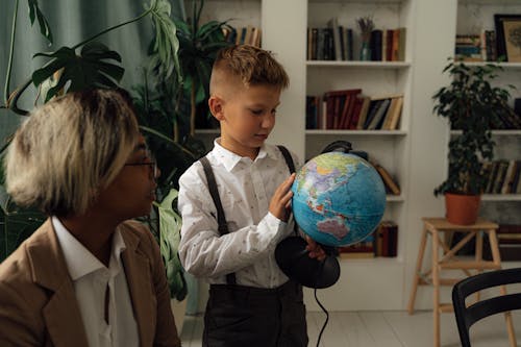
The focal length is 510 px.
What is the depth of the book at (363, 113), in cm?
371.7
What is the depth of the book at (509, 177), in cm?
373.2
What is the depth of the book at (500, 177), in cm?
371.5
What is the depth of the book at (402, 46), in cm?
365.0
